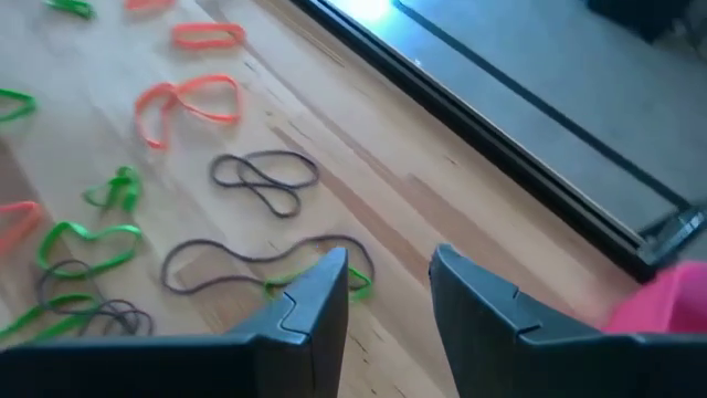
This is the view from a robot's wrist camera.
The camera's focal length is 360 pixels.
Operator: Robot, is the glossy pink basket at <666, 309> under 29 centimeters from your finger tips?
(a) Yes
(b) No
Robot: a
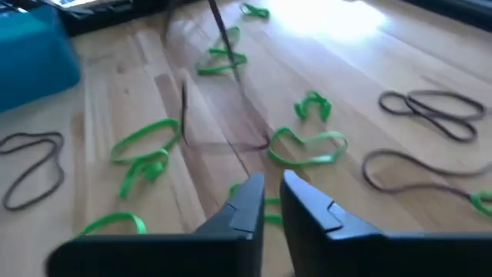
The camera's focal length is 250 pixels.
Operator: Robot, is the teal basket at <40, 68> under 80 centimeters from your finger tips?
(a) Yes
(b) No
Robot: a
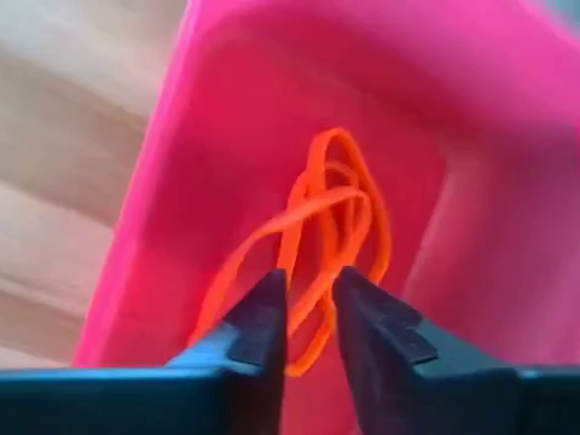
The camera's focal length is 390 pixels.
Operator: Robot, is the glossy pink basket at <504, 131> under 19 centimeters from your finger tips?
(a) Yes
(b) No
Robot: a
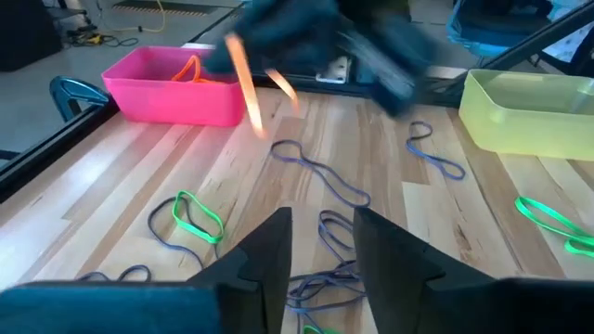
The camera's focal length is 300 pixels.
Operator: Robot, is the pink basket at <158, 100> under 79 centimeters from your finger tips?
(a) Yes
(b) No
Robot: a
